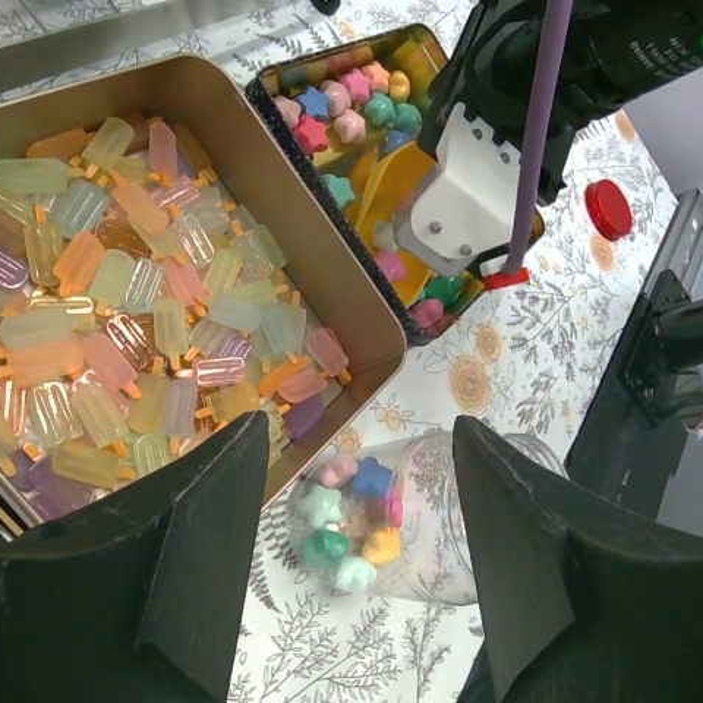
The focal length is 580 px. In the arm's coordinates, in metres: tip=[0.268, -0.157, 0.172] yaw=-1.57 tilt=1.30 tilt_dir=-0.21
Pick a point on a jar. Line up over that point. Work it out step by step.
Jar: pixel (378, 523)
Spot straight below the gripper: (171, 486)
Offset right in the image ≈ 0.085 m
Offset up in the image ≈ -0.015 m
Image right, in the arm's axes = (cos(yaw), sin(yaw)) = (cos(-1.57), sin(-1.57)) = (0.001, -1.000)
Image up, in the arm's axes = (-sin(yaw), cos(yaw)) = (1.000, 0.001)
Move = offset right × image right + offset up × image up = 0.085 × (0.001, -1.000) + (-0.015) × (1.000, 0.001) = (-0.015, -0.085) m
New position = tip + move = (0.268, -0.157) + (-0.015, -0.085) = (0.253, -0.242) m
Length of the move = √((-0.015)² + (-0.085)²) = 0.086 m
Lined up before the move (within 0.02 m)? 0.086 ≥ 0.02, so no
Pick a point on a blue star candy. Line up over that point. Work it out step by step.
Blue star candy: pixel (312, 98)
Spot straight below the gripper: (171, 486)
Offset right in the image ≈ 0.051 m
Offset up in the image ≈ 0.238 m
Image right, in the arm's axes = (cos(yaw), sin(yaw)) = (cos(-1.57), sin(-1.57)) = (0.001, -1.000)
Image up, in the arm's axes = (-sin(yaw), cos(yaw)) = (1.000, 0.001)
Move = offset right × image right + offset up × image up = 0.051 × (0.001, -1.000) + 0.238 × (1.000, 0.001) = (0.238, -0.051) m
New position = tip + move = (0.268, -0.157) + (0.238, -0.051) = (0.506, -0.208) m
Length of the move = √(0.238² + (-0.051)²) = 0.243 m
Lined up before the move (within 0.02 m)? 0.243 ≥ 0.02, so no
